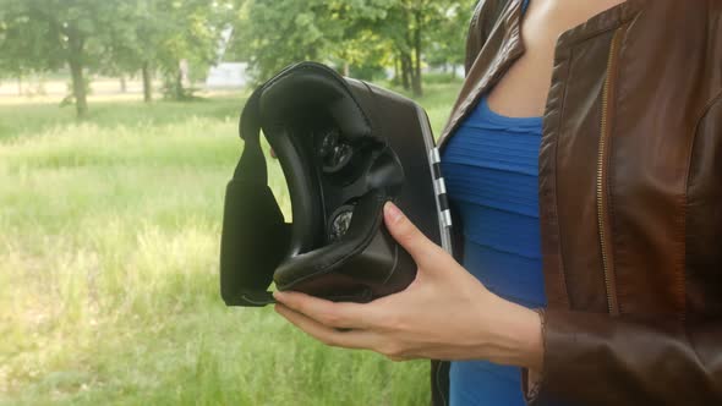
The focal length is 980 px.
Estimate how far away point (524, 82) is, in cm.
80.7
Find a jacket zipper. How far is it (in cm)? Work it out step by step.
Location: (602, 173)
Edges: (610, 312), (619, 28)
Size in the image = √((619 − 610)² + (312 − 28)²) = 284 px
Real size ≈ 20.0 cm
Distance = focal length × real size / size in the image = 980 × 20.0 / 284 = 69.0 cm
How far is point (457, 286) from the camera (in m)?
0.678
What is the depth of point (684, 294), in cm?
67.4
